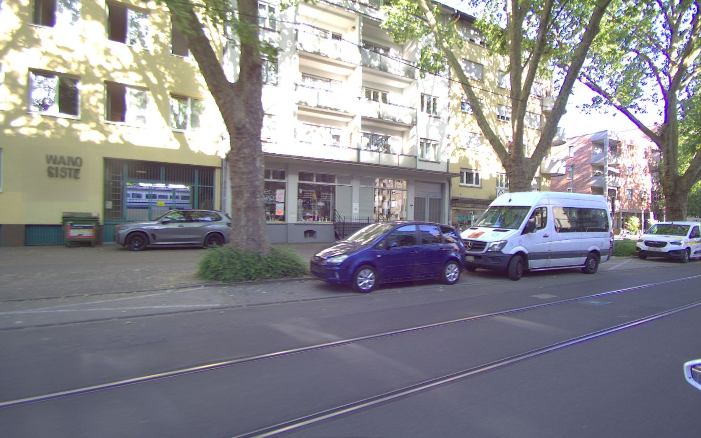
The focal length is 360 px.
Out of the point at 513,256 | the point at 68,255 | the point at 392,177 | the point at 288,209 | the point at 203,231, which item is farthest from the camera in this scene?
the point at 392,177

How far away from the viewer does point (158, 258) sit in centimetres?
1186

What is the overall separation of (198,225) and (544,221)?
13.5 meters

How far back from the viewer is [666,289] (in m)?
8.30

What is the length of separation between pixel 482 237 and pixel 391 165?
12627 millimetres

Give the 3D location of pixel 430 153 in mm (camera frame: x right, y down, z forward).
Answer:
(5713, -4893, 26670)

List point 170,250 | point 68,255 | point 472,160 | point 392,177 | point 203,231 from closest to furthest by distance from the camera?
point 68,255, point 170,250, point 203,231, point 392,177, point 472,160

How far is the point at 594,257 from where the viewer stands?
40.1 ft

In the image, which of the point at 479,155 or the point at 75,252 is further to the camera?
the point at 479,155

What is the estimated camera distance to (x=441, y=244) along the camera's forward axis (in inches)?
364

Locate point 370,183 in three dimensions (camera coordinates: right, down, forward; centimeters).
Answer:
(112, -238, 2351)

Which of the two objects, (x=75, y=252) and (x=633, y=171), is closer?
(x=75, y=252)

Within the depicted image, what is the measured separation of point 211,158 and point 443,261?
46.7ft

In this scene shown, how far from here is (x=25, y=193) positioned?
50.2 feet

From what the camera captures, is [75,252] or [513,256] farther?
[75,252]

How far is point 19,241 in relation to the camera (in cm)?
1525

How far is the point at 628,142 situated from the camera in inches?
2011

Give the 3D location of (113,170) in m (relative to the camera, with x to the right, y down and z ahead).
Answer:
(-13.83, -2.85, 20.77)

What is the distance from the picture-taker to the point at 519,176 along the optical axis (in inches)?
595

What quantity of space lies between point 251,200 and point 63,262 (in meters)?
6.37

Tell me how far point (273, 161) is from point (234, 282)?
13.0 meters

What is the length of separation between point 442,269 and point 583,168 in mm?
51271

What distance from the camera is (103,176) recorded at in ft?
56.7
